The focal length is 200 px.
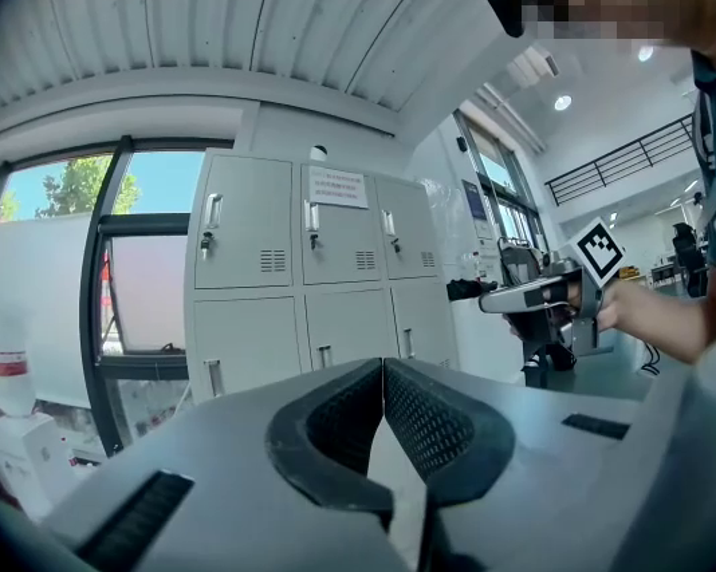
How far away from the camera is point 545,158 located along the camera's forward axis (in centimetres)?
403.4

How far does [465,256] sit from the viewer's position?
105.7cm

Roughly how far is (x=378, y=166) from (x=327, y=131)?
0.475m

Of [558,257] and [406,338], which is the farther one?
[406,338]

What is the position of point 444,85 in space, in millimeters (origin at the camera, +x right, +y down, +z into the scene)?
(592, -1448, 960)

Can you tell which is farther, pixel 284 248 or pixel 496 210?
pixel 496 210

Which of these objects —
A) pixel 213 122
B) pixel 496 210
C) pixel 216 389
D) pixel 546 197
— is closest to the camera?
pixel 216 389

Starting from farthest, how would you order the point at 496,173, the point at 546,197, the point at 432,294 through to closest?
the point at 546,197 → the point at 496,173 → the point at 432,294

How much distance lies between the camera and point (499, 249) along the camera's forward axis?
2.010m

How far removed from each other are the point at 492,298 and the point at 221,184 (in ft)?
2.415

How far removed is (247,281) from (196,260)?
15.4 centimetres

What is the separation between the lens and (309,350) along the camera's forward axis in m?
0.578

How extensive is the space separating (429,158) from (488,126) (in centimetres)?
394.4

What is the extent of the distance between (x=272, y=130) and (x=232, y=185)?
92.1 centimetres

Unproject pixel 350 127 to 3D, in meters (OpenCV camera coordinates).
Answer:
(-0.089, -1.267, 1.348)

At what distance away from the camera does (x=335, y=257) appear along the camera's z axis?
0.653 metres

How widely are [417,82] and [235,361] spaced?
2.099m

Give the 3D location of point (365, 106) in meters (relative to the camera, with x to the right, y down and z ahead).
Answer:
(0.024, -1.465, 1.287)

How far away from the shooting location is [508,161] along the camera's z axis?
382.3 cm

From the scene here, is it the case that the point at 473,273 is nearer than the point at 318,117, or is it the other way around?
the point at 473,273

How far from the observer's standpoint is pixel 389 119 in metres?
1.390

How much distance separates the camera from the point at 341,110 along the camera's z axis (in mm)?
1220

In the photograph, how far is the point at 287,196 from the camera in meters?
0.608
